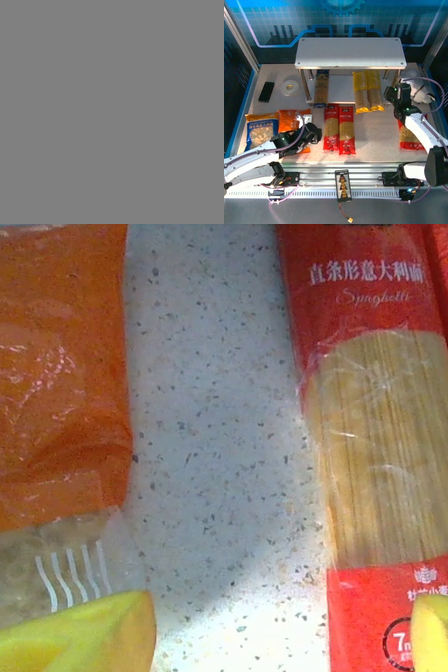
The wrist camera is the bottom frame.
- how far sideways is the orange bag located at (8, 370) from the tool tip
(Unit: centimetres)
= left: 10.7
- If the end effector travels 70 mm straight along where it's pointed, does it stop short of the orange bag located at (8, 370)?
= Yes.
